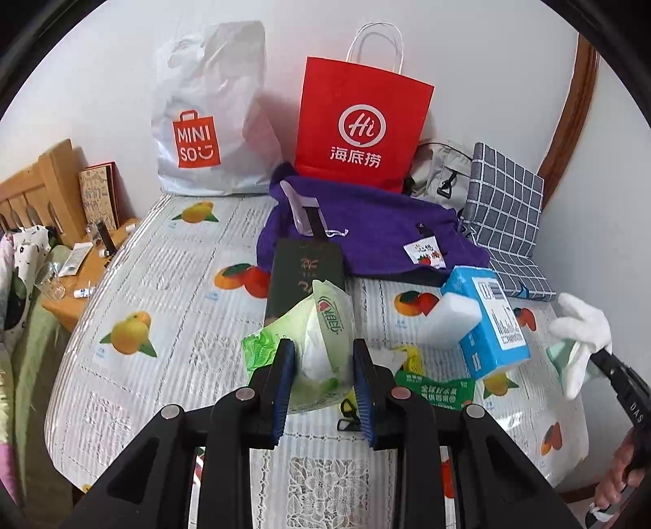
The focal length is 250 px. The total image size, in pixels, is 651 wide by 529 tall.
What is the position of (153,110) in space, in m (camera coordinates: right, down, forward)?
(-0.297, -0.305, 0.286)

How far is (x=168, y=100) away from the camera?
0.258 m

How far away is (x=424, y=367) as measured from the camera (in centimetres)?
27.9

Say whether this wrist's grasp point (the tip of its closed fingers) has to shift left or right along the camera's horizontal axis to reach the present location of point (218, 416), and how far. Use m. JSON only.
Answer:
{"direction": "left", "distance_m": 0.031}

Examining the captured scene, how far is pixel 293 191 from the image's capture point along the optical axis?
40.6 cm

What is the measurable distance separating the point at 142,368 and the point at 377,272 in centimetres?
31.8

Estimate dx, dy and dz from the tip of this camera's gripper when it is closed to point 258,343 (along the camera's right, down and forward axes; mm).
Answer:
(-34, -1, 2)

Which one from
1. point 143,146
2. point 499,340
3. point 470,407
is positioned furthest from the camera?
point 143,146

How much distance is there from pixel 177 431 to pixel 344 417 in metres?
0.207

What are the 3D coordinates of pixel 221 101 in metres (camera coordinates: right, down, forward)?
(-0.146, -0.264, 0.273)

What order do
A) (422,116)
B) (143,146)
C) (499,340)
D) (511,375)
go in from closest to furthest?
1. (499,340)
2. (511,375)
3. (422,116)
4. (143,146)

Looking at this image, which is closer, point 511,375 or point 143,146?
point 511,375

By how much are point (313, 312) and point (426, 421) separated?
6.7cm

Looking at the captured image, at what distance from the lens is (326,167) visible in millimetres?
455

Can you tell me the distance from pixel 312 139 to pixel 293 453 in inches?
18.80

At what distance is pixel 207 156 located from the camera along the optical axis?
340mm

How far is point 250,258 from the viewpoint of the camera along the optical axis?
1.127ft

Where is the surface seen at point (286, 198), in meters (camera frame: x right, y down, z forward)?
(-0.055, -0.132, 0.375)

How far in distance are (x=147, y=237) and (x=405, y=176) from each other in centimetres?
52.1

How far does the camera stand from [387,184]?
0.468 m

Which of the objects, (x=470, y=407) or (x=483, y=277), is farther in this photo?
(x=483, y=277)

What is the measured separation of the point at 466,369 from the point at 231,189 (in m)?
0.474

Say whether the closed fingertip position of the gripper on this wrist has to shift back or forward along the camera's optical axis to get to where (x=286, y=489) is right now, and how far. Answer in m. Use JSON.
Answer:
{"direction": "forward", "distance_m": 0.041}

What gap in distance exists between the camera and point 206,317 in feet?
0.908

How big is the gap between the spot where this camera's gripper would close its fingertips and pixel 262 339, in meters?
0.033

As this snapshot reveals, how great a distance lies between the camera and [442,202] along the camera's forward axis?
0.471 metres

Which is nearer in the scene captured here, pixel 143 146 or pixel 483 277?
pixel 483 277
